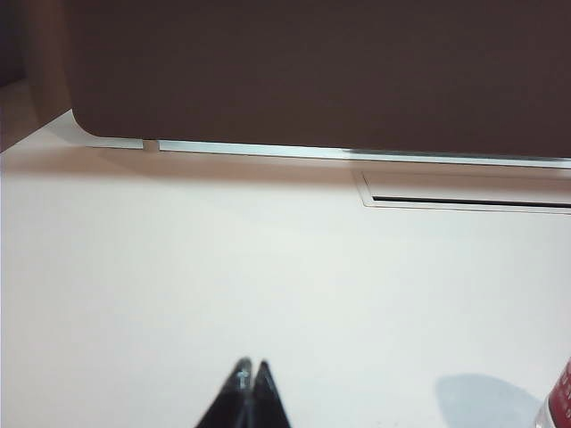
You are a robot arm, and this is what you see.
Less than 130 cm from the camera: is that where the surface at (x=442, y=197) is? Yes
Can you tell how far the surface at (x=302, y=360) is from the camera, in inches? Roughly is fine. Roughly 11 in from the viewpoint.
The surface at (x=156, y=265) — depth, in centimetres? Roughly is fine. 38 cm.
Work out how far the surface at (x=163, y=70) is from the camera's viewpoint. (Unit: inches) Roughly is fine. Maybe 21 in.
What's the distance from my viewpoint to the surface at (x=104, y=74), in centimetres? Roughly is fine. Depth: 55 cm.
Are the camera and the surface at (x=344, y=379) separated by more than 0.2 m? Yes
